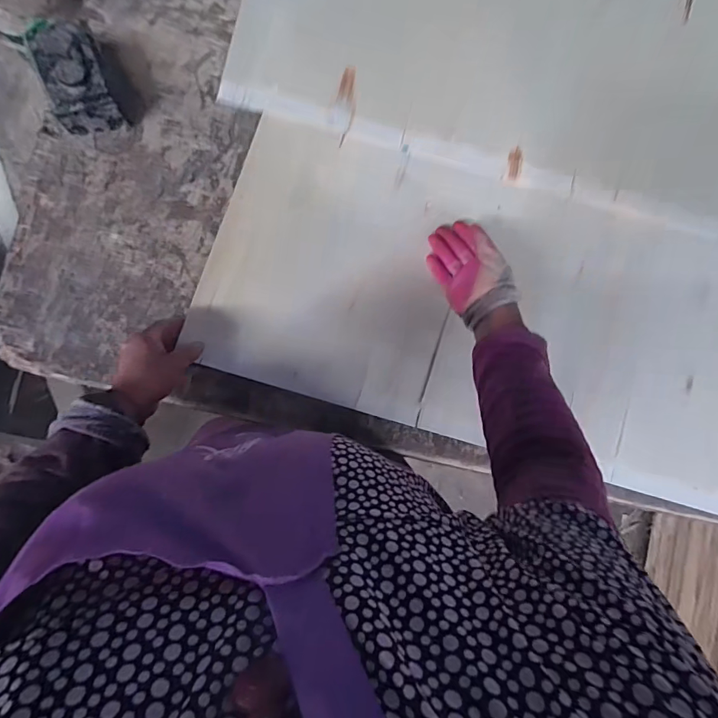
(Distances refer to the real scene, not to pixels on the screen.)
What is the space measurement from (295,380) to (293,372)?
12mm

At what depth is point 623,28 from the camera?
0.678 metres

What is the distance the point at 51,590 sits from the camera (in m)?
0.219

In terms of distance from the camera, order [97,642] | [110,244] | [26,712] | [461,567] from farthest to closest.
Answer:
[110,244] > [461,567] > [97,642] > [26,712]

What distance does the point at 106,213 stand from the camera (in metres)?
0.570

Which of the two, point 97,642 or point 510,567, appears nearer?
point 97,642

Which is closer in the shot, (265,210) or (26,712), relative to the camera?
(26,712)

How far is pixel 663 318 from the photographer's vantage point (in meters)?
0.646

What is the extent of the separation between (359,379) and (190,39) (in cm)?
52.3

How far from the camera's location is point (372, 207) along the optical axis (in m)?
0.596

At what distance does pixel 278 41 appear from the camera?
0.613m

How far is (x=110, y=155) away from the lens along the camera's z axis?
0.577 m

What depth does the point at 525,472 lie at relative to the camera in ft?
1.252

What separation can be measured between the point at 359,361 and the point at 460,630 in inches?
15.78

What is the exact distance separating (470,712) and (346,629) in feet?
0.193

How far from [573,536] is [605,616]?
7.3 centimetres

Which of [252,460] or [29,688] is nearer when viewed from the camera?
[29,688]

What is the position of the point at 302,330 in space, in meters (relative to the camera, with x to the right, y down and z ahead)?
(-0.071, -0.037, 0.573)

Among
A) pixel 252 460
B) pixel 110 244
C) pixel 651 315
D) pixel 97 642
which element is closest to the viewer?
pixel 97 642

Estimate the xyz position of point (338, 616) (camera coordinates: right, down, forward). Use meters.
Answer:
(-0.009, 0.118, 0.202)

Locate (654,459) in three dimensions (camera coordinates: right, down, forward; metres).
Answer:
(0.430, 0.146, 0.621)

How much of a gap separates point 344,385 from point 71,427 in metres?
0.296

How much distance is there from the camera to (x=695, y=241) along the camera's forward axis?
25.91 inches
